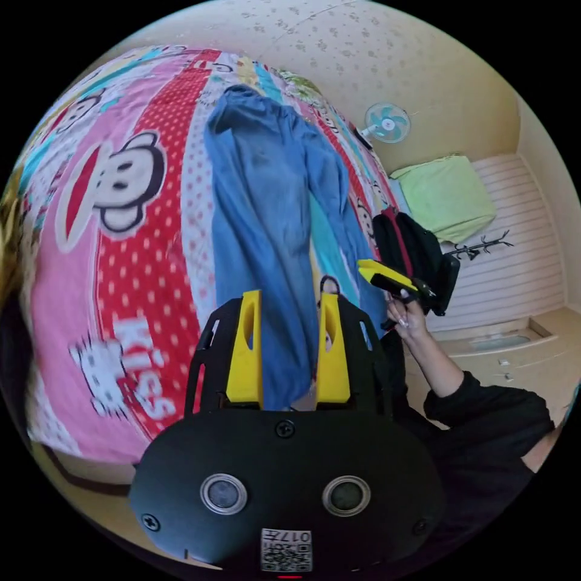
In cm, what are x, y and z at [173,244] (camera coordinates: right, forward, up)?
(-14.1, 16.8, 6.2)

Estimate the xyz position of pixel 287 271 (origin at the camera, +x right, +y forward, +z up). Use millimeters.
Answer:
(-9, 266, 40)

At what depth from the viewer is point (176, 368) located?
14.5 cm

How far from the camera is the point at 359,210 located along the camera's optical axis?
1.794 feet

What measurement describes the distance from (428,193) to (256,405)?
7.841 ft

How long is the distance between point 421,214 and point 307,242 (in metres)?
2.049

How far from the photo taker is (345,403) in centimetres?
6.1

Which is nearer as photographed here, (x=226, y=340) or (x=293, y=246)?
(x=226, y=340)

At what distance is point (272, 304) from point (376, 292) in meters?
0.366

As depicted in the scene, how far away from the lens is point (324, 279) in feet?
1.101

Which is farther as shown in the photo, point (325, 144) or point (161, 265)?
point (325, 144)

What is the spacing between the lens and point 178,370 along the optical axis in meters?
0.146

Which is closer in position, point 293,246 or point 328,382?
point 328,382

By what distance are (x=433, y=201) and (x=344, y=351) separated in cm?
230.8

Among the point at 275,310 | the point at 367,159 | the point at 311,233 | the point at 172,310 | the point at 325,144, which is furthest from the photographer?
the point at 367,159

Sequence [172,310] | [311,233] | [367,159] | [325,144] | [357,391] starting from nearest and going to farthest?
[357,391] < [172,310] < [311,233] < [325,144] < [367,159]

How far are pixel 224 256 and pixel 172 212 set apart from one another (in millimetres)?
94

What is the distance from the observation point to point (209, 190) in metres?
0.206

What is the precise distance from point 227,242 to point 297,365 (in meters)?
0.200

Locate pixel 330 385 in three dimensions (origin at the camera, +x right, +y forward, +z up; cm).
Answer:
(1.6, 6.7, -3.8)

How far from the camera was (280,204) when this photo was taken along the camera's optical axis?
28.6cm

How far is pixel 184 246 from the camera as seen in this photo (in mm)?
177

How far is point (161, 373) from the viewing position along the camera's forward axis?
13.4 cm
